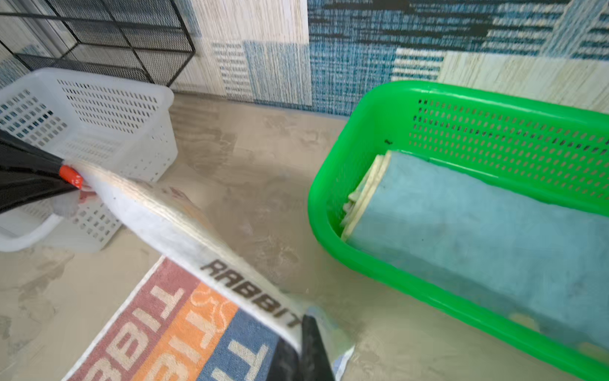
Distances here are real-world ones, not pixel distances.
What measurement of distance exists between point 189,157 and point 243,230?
0.18m

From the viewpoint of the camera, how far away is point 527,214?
27.2cm

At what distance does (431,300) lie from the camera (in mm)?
194

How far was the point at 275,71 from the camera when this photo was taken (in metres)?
0.48

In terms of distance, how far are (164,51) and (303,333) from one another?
1.915ft

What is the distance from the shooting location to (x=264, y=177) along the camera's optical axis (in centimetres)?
40.0

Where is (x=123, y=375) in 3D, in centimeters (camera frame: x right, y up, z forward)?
(-19.4, -18.6, 26.2)

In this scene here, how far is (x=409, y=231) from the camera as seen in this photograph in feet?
0.92

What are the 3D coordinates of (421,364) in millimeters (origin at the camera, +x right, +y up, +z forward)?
(116, -162, 250)

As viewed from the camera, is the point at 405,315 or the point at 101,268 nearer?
the point at 405,315

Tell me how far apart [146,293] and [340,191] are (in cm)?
27.1

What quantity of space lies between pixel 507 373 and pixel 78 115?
0.76 meters

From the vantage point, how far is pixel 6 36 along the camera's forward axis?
52.4 cm

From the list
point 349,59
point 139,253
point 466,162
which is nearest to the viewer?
point 139,253

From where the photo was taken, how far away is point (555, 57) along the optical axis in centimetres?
33.8

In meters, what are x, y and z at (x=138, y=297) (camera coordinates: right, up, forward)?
(-0.209, -0.126, 0.308)

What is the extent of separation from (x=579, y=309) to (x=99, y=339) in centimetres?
48.7

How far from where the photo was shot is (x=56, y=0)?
50.0cm

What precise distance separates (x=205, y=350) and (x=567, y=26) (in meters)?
0.55

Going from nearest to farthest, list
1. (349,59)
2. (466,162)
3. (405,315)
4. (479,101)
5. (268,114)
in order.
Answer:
(405,315)
(479,101)
(466,162)
(349,59)
(268,114)

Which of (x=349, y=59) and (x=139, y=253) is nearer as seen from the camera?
(x=139, y=253)

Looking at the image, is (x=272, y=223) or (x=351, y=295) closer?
(x=351, y=295)

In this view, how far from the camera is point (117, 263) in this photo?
1.103 ft
